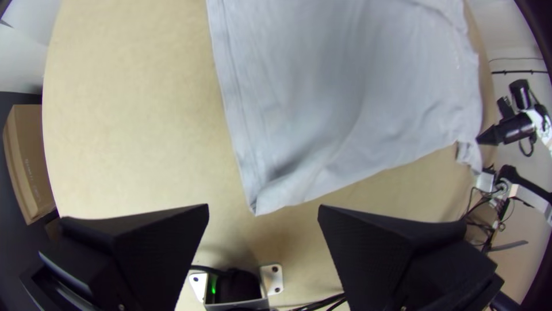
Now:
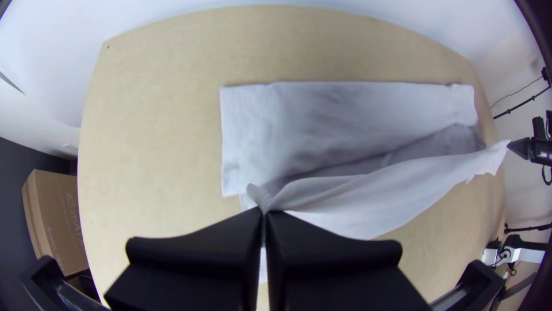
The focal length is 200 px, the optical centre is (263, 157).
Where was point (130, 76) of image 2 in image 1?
out of view
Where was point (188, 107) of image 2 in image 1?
out of view
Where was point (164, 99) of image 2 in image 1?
out of view
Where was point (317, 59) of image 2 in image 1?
out of view
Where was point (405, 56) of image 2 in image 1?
out of view
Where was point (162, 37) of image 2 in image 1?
out of view
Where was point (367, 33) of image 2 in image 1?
out of view
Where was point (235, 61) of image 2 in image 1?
out of view
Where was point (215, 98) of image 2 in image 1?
out of view
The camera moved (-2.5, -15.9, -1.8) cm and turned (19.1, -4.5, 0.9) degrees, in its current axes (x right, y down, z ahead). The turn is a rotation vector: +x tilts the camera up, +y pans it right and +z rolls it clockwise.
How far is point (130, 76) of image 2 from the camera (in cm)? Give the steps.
Same point in image 1: out of view, so can't triangulate
Depth ≈ 25.1 cm
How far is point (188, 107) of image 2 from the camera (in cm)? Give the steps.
Same point in image 1: out of view, so can't triangulate
Depth ≈ 24.8 cm
